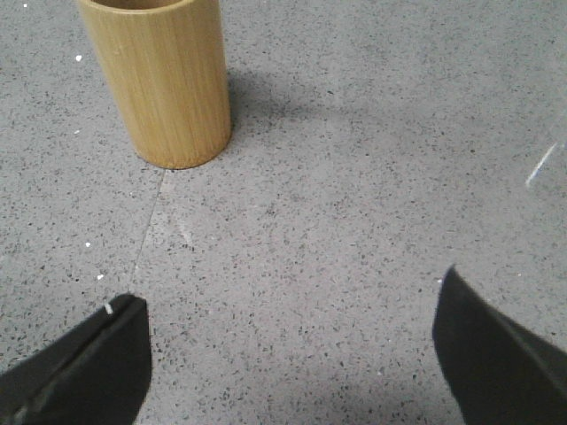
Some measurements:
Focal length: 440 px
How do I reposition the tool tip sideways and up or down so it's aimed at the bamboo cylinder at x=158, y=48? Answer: Left by 7.3 cm, up by 6.5 cm.
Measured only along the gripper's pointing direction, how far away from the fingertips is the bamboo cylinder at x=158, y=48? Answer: 16.2 cm.
